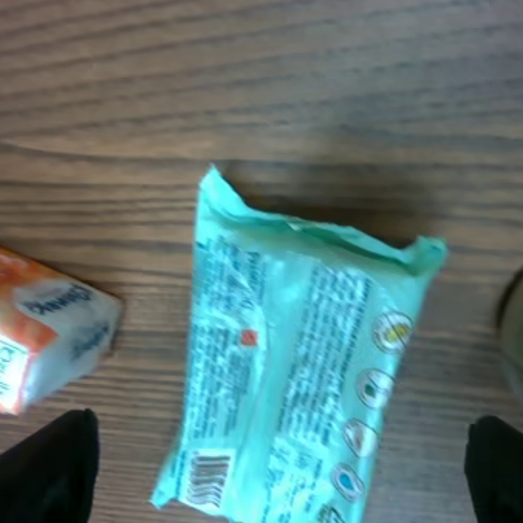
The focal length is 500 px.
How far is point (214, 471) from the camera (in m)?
0.173
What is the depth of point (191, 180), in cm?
17.8
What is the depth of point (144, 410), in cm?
19.6
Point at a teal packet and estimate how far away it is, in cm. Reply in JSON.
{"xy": [299, 372], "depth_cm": 15.8}
